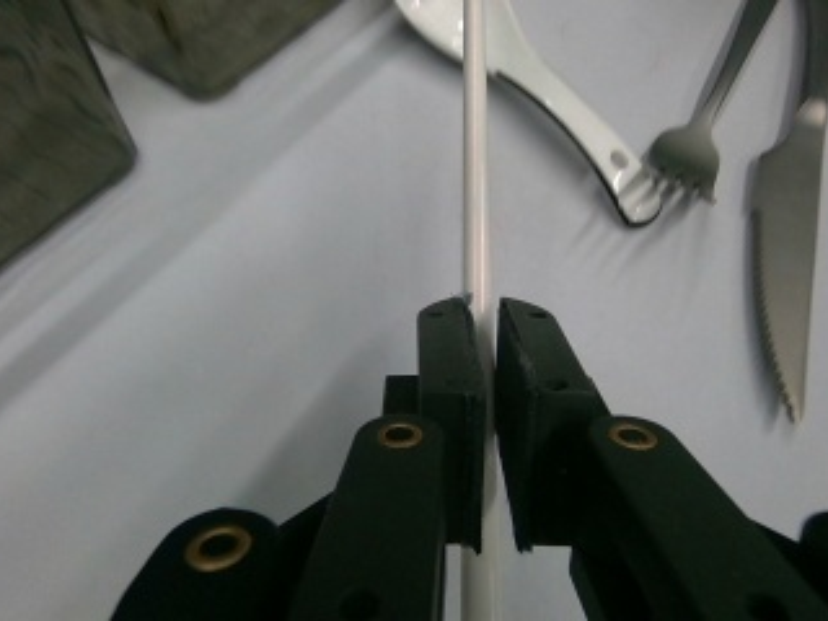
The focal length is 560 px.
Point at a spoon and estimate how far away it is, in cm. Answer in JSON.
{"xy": [513, 63], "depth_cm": 19.1}
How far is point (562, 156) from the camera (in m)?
0.188
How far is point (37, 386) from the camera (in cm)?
13.8
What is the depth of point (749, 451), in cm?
14.5
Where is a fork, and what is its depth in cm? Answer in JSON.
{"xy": [681, 156], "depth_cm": 18.8}
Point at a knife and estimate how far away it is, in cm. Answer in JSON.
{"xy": [787, 166], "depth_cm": 18.9}
